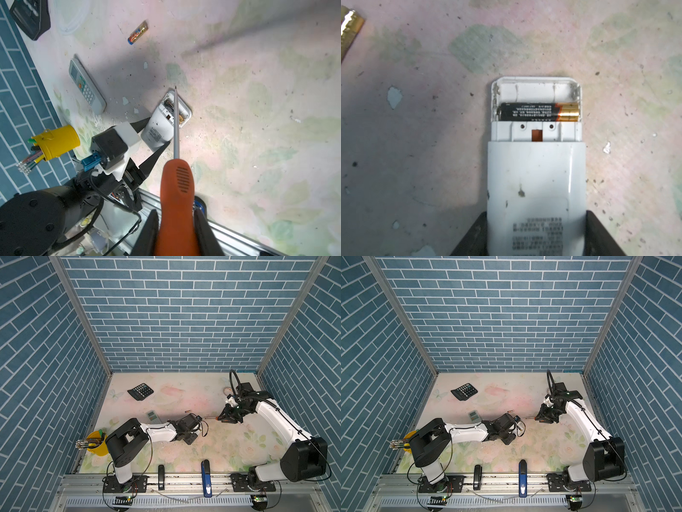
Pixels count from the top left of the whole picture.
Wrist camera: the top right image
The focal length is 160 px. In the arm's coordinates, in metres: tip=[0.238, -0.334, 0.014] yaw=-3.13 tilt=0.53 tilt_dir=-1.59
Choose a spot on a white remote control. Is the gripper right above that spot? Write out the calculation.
White remote control: at (536, 186)
Where the gripper would land: (533, 218)
Error right in the picture ≈ 0.001 m
Error up in the picture ≈ 0.020 m
Picture right, in the arm's axes = (cos(yaw), sin(yaw)) = (cos(-3.13), sin(-3.13)) = (-1.000, -0.012)
Picture up, in the arm's axes = (-sin(yaw), cos(yaw)) = (0.012, -1.000)
Move = error right * picture right + error up * picture up = 0.001 * (-1.000, -0.012) + 0.020 * (0.012, -1.000) = (-0.001, -0.020) m
New position = tip + move = (0.238, -0.334) + (-0.001, -0.020) = (0.237, -0.354) m
Distance to move = sqrt((-0.001)^2 + (-0.020)^2) = 0.02002 m
Lined up (within 0.02 m)? 0.02002 >= 0.02, so no
